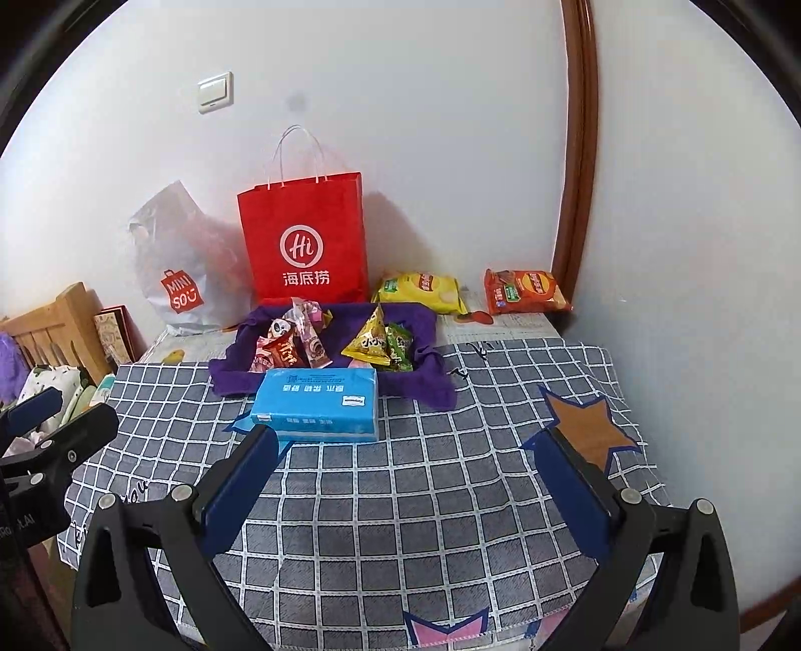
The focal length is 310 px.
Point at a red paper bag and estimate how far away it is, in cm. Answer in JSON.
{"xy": [304, 229], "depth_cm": 50.1}
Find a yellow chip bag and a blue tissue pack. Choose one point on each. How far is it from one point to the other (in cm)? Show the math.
Yellow chip bag: pixel (438, 292), depth ~ 61.9 cm
Blue tissue pack: pixel (310, 405), depth ~ 34.4 cm
Gap in the image plane ~ 24.8 cm
Depth gap = 61.9 - 34.4 = 27.5 cm
Distance = sqrt(gap in the image plane**2 + depth gap**2) = sqrt(24.8**2 + 27.5**2) = 37.0 cm
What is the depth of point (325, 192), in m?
0.46
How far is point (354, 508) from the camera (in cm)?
29.1
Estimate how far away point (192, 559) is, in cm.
4.1
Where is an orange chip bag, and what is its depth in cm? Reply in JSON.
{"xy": [510, 290], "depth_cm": 62.8}
